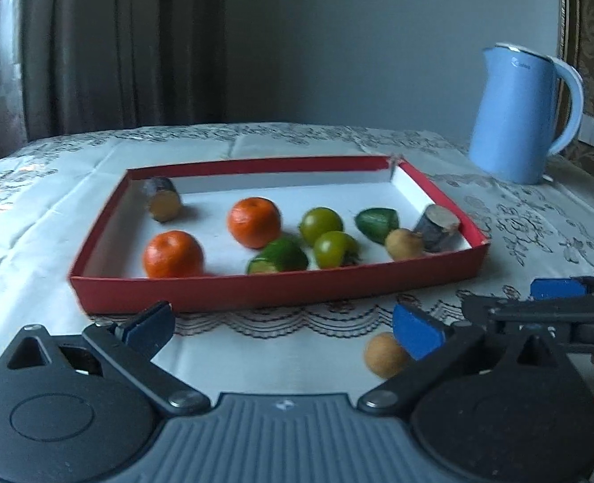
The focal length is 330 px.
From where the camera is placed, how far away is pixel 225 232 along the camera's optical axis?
288mm

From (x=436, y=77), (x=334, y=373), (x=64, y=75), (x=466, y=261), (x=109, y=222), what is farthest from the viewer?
(x=436, y=77)

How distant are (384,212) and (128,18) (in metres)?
0.880

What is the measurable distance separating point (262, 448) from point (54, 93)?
0.852m

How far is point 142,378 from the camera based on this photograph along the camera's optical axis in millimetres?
68

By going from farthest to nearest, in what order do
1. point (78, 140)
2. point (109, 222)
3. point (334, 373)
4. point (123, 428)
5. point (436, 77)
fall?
point (436, 77), point (78, 140), point (109, 222), point (334, 373), point (123, 428)

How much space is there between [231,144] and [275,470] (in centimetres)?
49.6

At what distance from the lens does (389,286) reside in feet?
0.752

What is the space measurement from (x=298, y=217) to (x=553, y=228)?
33.4 cm

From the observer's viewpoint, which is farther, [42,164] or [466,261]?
[42,164]

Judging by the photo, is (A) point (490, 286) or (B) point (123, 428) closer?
(B) point (123, 428)

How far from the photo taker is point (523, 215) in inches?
14.36

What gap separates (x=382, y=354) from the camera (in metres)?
0.168

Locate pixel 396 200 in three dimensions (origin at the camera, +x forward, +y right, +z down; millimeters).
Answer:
(359, 112, -45)

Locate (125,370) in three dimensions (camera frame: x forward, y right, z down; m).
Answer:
(0.070, -0.042, 0.033)

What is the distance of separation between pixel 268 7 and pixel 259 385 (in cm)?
125.9

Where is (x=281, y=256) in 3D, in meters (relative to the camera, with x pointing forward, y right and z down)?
(0.214, -0.010, 0.010)

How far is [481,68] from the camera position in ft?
2.852

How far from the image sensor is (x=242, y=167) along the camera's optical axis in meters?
0.351

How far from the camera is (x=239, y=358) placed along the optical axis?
0.184 meters

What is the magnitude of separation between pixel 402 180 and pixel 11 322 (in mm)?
412

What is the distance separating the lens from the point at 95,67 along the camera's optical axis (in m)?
0.642

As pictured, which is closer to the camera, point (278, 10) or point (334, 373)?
point (334, 373)
